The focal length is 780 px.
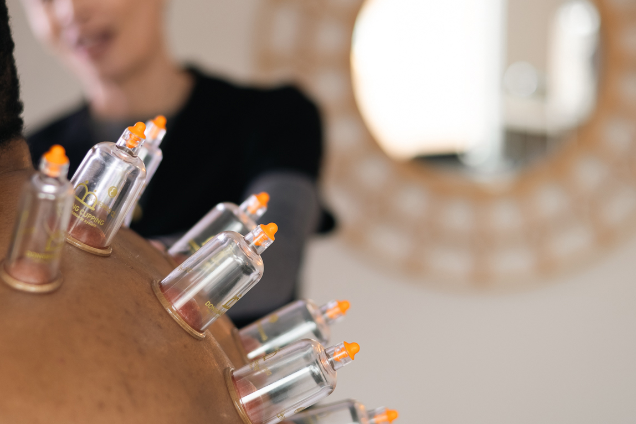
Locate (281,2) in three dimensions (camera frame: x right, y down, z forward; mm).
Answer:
(-127, -720, 2656)

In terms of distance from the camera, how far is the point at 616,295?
2770 mm

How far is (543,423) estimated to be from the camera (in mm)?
2761

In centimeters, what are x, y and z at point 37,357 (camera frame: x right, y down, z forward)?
(-19, 10, 50)

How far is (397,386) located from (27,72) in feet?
5.52

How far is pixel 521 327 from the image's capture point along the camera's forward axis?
109 inches

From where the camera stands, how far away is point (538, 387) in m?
2.76

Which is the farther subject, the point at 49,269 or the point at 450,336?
the point at 450,336

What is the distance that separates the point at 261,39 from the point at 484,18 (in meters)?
0.78

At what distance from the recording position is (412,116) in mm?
2718

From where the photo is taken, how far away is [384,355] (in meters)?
2.76

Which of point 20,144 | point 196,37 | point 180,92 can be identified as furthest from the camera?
point 196,37

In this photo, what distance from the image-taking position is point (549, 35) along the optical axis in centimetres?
274

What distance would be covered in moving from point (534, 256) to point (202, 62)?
4.37 ft

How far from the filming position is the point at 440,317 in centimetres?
276

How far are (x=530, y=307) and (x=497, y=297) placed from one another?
0.12 meters

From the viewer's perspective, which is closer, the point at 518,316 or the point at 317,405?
the point at 317,405

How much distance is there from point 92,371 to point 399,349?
231 cm

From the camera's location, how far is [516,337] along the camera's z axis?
2.76 meters

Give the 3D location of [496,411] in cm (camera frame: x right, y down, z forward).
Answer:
(62, 69, 276)

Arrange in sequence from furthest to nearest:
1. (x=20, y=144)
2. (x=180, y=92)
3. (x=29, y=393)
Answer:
(x=180, y=92), (x=20, y=144), (x=29, y=393)

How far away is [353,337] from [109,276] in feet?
7.23

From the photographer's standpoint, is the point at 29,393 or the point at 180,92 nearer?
the point at 29,393
